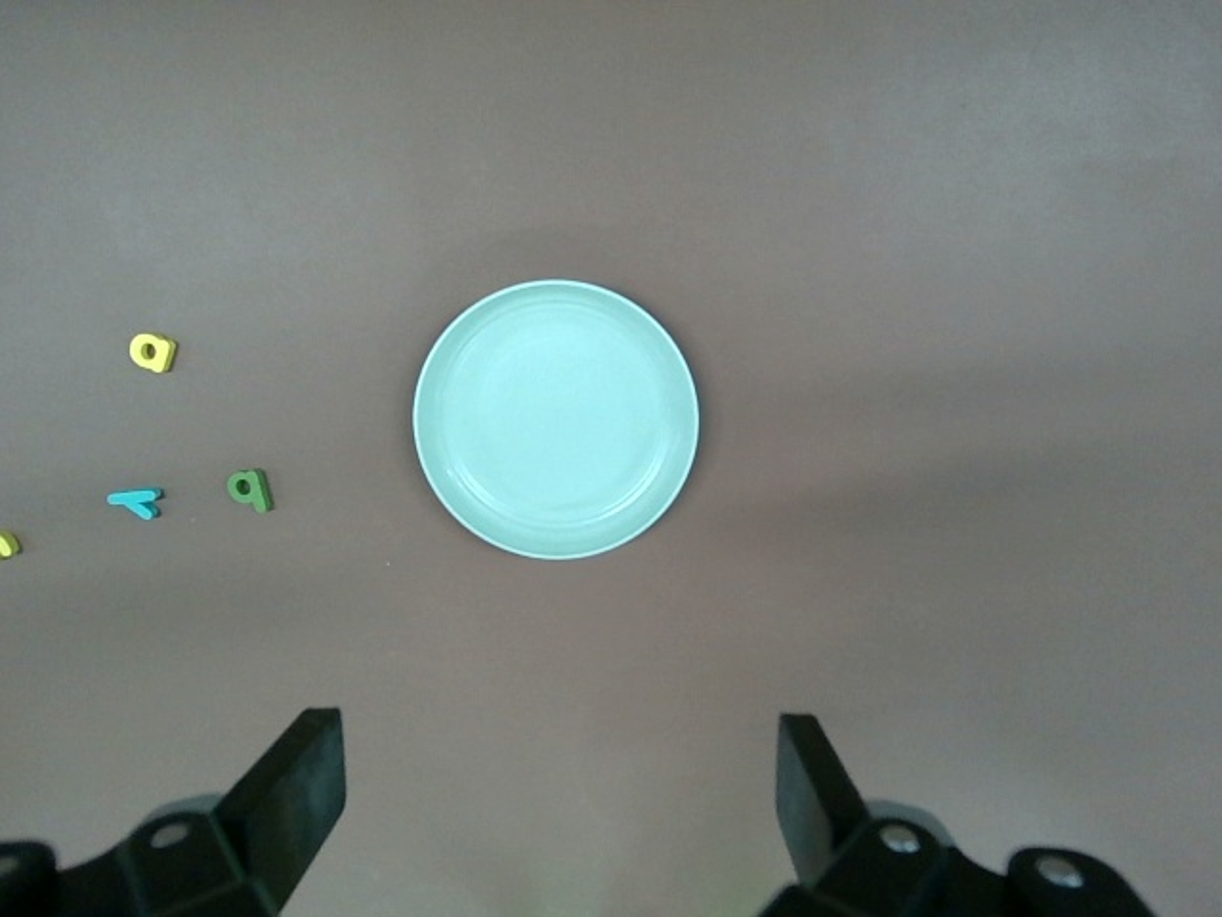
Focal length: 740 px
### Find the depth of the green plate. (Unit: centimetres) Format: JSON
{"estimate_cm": 53.5}

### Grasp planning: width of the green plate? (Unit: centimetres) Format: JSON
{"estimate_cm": 20.1}

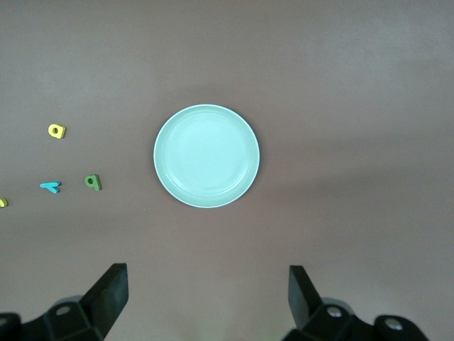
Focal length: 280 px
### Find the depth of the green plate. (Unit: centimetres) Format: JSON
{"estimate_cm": 53.6}

